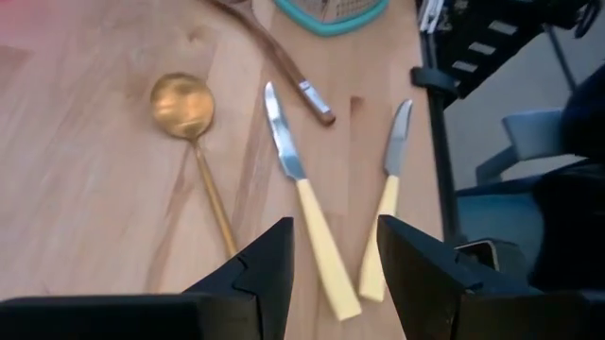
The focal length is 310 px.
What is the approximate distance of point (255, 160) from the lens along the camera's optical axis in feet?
0.839

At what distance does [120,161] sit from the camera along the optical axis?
0.229m

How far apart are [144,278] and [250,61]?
0.694ft

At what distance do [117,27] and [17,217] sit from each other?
18.4cm

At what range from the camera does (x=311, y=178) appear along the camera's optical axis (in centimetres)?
26.0

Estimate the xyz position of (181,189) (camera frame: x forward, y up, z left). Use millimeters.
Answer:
(230, -12, 93)

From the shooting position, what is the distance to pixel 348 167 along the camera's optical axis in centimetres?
27.4

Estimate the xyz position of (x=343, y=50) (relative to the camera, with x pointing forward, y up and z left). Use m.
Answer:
(0.338, 0.137, -0.043)

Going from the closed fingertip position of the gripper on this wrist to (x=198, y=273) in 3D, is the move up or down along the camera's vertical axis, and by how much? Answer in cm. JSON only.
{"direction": "down", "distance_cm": 4.8}

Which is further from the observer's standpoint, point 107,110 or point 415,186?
point 415,186

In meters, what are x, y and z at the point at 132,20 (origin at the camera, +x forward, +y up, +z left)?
(0.288, 0.146, 0.163)

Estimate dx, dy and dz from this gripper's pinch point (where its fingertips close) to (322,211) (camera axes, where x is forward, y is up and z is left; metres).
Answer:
(0.140, -0.011, -0.004)

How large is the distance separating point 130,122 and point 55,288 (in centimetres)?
12.7

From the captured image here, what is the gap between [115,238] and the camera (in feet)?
0.668

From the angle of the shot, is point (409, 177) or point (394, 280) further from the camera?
point (409, 177)

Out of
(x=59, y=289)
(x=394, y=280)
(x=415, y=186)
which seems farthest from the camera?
(x=415, y=186)

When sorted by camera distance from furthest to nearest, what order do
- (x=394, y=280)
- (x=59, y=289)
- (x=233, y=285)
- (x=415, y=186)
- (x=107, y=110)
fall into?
(x=415, y=186) → (x=107, y=110) → (x=59, y=289) → (x=394, y=280) → (x=233, y=285)

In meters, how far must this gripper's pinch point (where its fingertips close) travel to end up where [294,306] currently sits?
0.117

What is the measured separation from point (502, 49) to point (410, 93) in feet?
0.979

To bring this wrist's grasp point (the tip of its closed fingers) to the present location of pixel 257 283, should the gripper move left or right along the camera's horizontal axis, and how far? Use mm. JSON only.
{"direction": "left", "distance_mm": 20}

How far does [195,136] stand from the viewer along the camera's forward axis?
24.8 cm

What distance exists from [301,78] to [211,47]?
0.092m

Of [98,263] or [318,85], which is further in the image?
[318,85]

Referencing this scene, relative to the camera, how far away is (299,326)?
7.80 inches

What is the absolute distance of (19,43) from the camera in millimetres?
250

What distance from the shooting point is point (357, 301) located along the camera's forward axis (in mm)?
212

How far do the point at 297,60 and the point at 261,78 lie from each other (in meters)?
0.047
